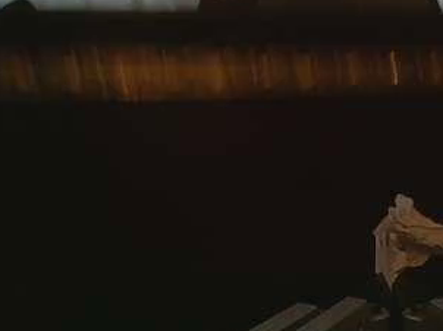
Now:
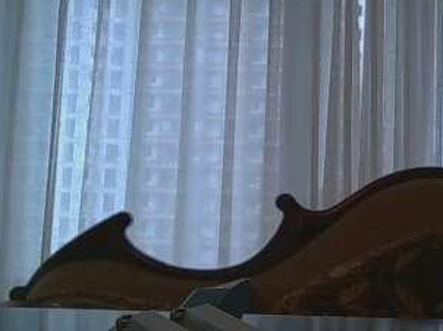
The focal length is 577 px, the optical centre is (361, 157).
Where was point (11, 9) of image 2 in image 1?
out of view
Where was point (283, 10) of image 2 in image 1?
out of view
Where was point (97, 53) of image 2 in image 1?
out of view
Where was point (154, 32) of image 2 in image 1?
out of view
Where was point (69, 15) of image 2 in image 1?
out of view
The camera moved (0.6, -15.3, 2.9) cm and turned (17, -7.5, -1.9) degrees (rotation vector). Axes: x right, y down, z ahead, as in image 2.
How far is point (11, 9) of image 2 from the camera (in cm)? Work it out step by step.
Same point in image 1: out of view, so can't triangulate
Estimated depth ≈ 254.5 cm
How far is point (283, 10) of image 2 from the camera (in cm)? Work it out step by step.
Same point in image 1: out of view, so can't triangulate
Estimated depth ≈ 259.1 cm
